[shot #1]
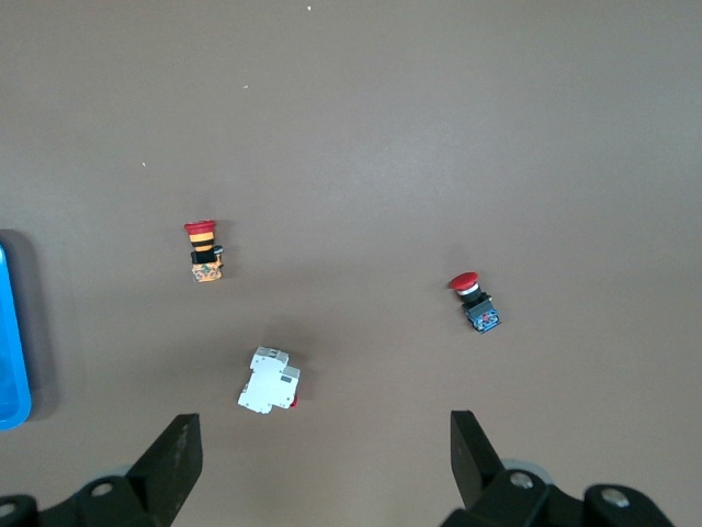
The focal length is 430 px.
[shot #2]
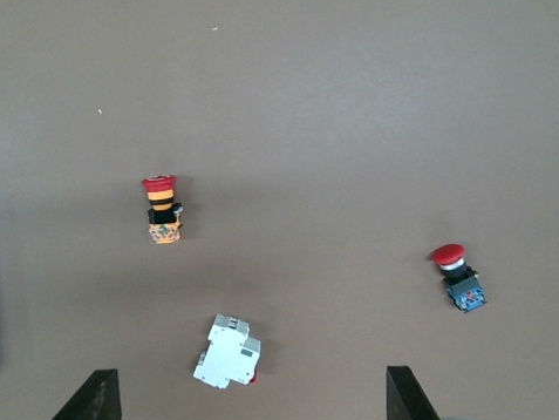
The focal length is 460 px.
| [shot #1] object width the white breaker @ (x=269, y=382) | 63 millimeters |
